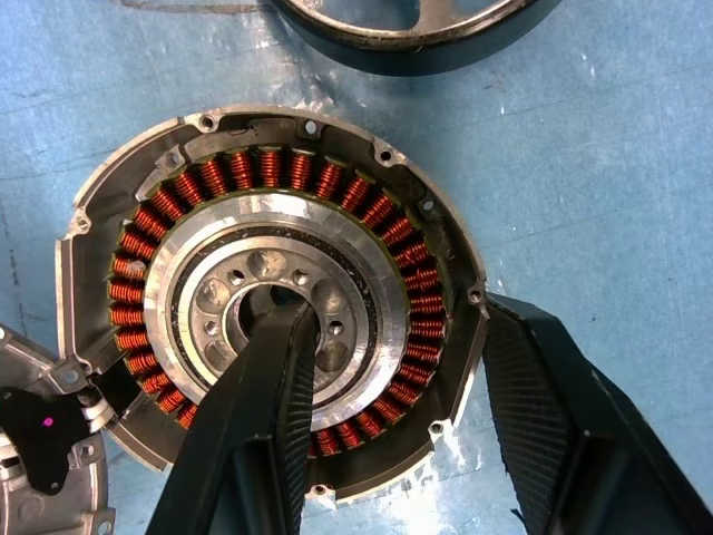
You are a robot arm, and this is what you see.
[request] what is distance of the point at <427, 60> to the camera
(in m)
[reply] It's roughly 0.102 metres from the lens.
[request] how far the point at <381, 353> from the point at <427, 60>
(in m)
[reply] About 0.071 metres.
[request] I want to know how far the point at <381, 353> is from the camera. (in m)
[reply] It's about 0.108 metres away.
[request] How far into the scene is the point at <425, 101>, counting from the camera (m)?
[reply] About 0.122 metres from the camera.
